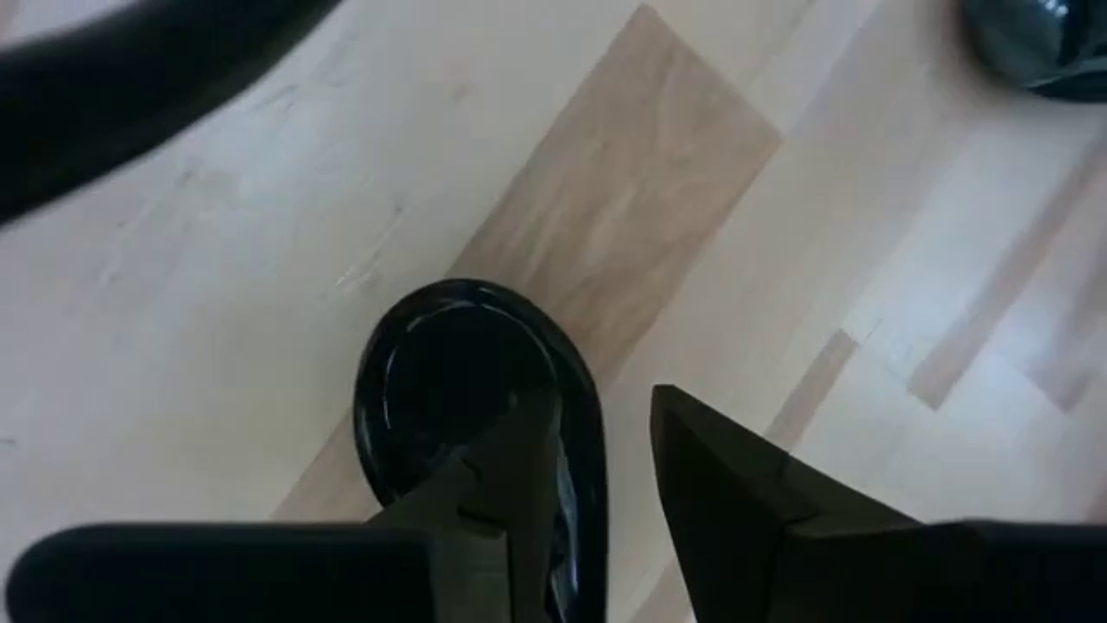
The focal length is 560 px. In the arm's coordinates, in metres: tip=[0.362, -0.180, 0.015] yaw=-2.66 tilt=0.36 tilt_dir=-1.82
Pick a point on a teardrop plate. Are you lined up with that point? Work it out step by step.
Teardrop plate: at (476, 390)
Spot straight below the gripper: (599, 407)
Error right in the image ≈ -0.025 m
Error up in the image ≈ 0.005 m
Image right, in the arm's axes = (cos(yaw), sin(yaw)) = (cos(-2.66), sin(-2.66)) = (-0.886, -0.463)
Image up, in the arm's axes = (-sin(yaw), cos(yaw)) = (0.463, -0.886)
Move = error right × image right + error up × image up = -0.025 × (-0.886, -0.463) + 0.005 × (0.463, -0.886) = (0.024, 0.007) m
Target = tip + move = (0.362, -0.180) + (0.024, 0.007) = (0.386, -0.173) m
Distance to move = √(0.024² + 0.007²) = 0.025 m
Lined up (within 0.02 m)? 0.025 ≥ 0.02, so no
